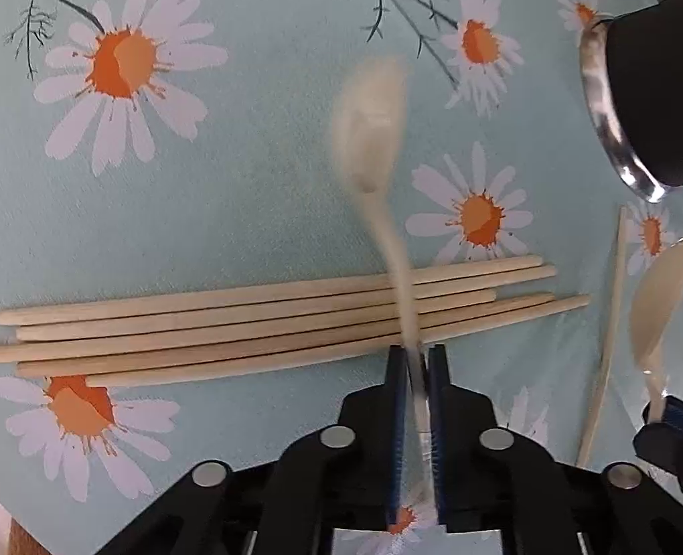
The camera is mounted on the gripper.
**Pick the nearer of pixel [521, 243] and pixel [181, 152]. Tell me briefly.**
Pixel [181, 152], by the look of it.

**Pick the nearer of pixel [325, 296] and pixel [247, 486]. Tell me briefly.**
Pixel [247, 486], by the look of it.

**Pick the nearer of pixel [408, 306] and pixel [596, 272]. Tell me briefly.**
Pixel [408, 306], by the look of it.

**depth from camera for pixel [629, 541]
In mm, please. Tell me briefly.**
It's roughly 43 millimetres from the lens.

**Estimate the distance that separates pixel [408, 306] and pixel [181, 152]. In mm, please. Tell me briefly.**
Roughly 85 millimetres.

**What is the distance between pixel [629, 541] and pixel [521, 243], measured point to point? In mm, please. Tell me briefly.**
approx 125 millimetres

